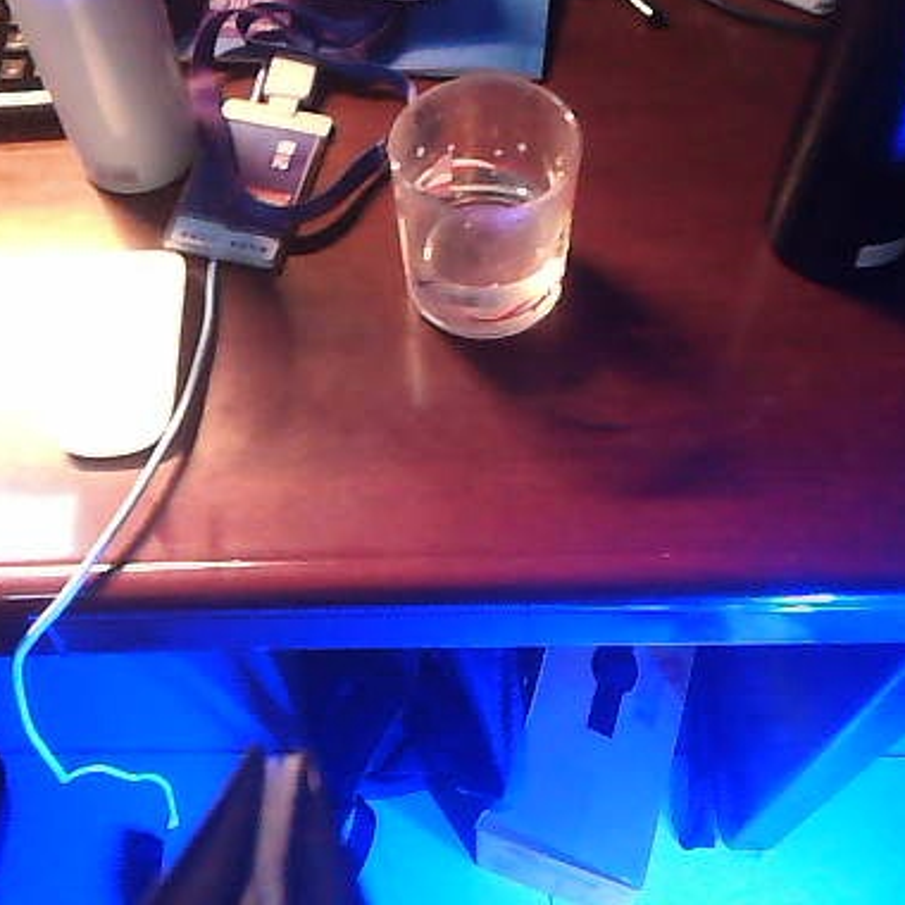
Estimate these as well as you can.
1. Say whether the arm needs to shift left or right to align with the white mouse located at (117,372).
My answer: left.
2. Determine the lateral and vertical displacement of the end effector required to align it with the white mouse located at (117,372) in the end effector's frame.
It's 11.5cm left and 17.2cm down in the gripper's frame.
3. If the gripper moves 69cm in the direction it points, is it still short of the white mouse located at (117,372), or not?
No
